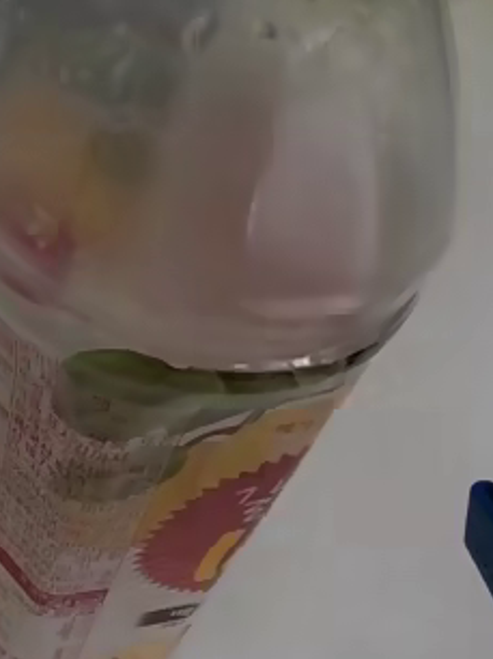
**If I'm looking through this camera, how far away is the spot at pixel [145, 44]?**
3.1 inches

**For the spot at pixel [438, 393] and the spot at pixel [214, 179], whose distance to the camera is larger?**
The spot at pixel [438, 393]

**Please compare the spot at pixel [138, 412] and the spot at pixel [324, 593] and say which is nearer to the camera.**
The spot at pixel [138, 412]

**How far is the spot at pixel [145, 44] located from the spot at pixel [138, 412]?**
1.7 inches

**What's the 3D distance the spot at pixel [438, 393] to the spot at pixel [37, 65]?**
8.6 inches

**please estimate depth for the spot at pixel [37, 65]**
3.3 inches

